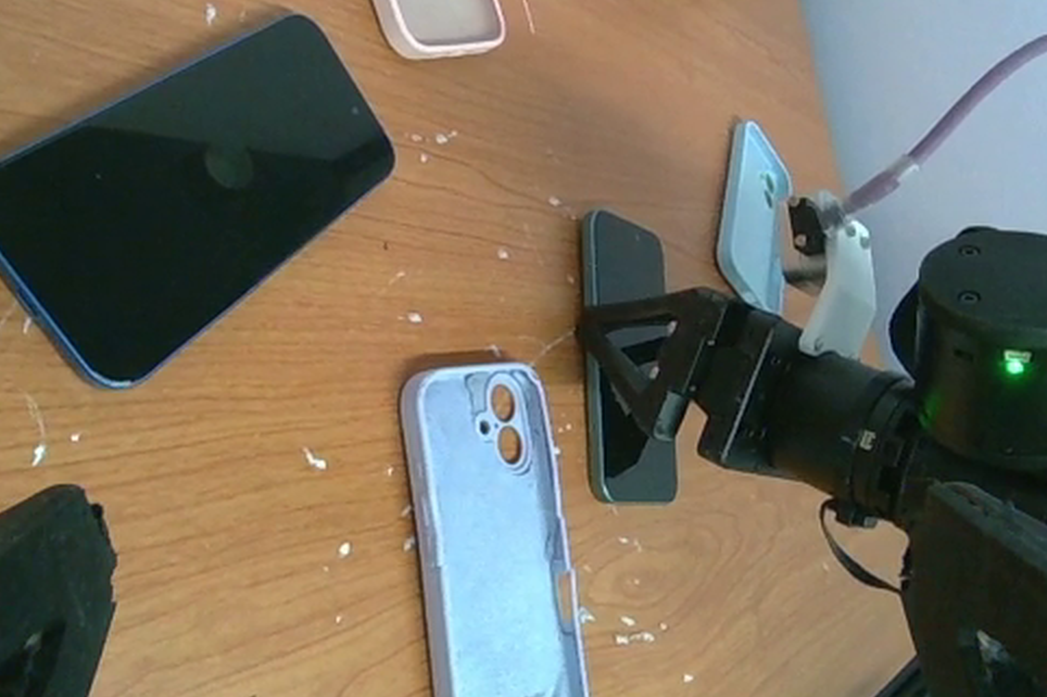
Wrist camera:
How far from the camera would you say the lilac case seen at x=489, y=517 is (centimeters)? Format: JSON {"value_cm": 33.7}
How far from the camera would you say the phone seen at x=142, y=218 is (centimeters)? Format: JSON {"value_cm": 25.1}
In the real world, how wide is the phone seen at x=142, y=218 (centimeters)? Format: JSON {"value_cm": 7.0}
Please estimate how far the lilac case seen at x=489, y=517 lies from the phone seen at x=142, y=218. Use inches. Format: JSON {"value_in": 7.0}
